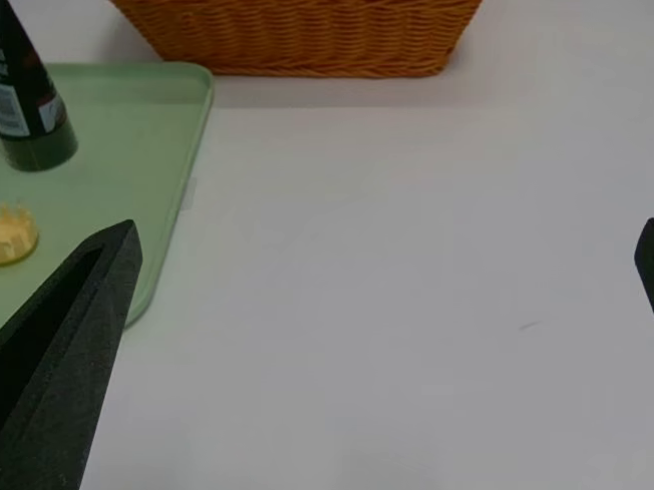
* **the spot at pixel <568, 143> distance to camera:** 0.45 m.
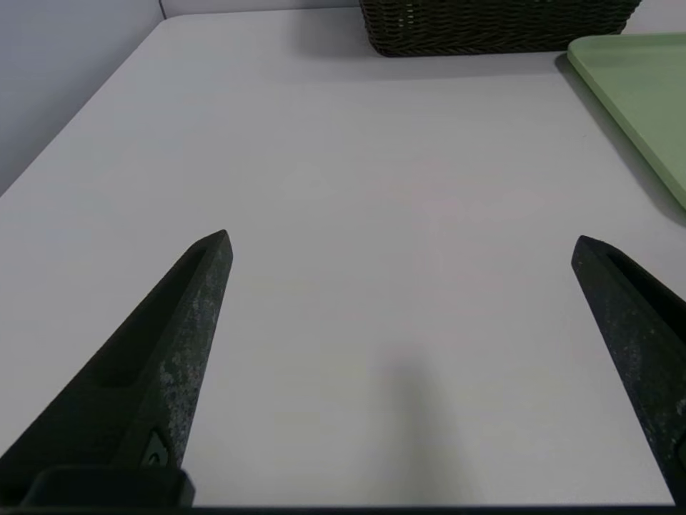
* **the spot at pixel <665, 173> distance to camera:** 0.26 m.
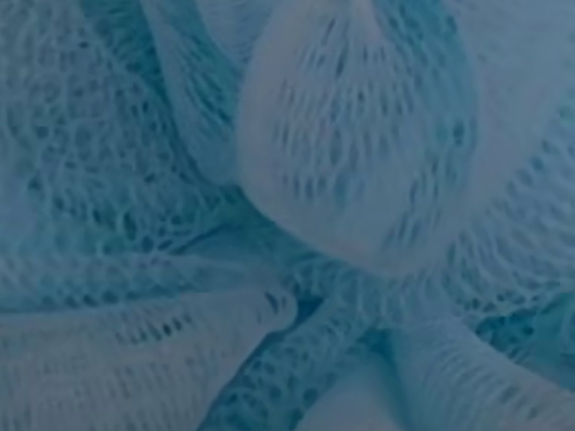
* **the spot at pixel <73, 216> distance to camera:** 0.08 m.
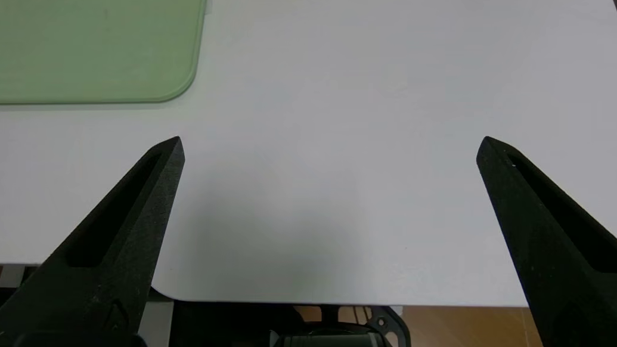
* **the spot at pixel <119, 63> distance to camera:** 0.36 m.
